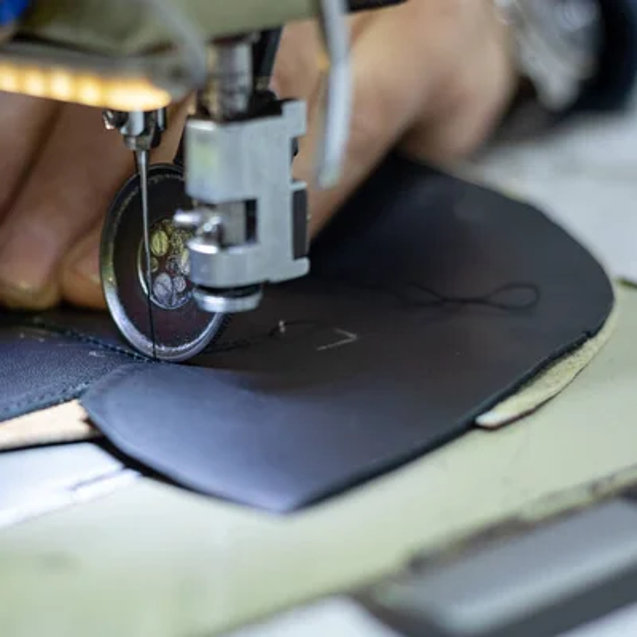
Before I go further, how long is the metal machine part seen at 241,185?
=> approx. 0.048 meters
What size is the sewing machine needle seen at 147,247 along its longest edge?
=> approx. 0.040 meters
Depth estimate for the metal machine part seen at 241,185, please.
=> approx. 0.368 meters
Camera distance of the sewing machine needle seen at 147,247?
=> approx. 0.408 meters
With the gripper opened to 0.05 meters, will the metal machine part seen at 241,185 fit between the fingers?
=> yep
What's the distance to the leather cutout seen at 233,408 from the camera position?
=> approx. 0.387 meters
